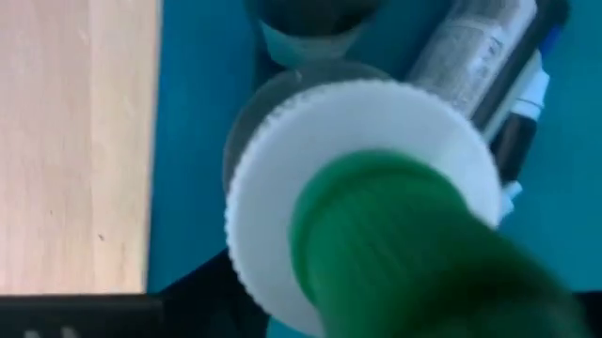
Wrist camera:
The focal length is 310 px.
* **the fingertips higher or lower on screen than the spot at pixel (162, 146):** lower
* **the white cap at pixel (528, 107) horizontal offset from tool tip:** 7.1 cm to the right
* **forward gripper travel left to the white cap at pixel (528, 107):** 1.4 cm
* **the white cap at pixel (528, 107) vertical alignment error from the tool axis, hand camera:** 4.0 cm up
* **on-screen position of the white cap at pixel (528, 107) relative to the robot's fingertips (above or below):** above
